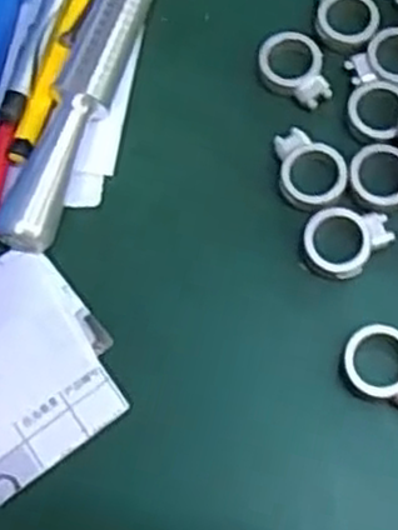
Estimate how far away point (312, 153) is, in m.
0.34
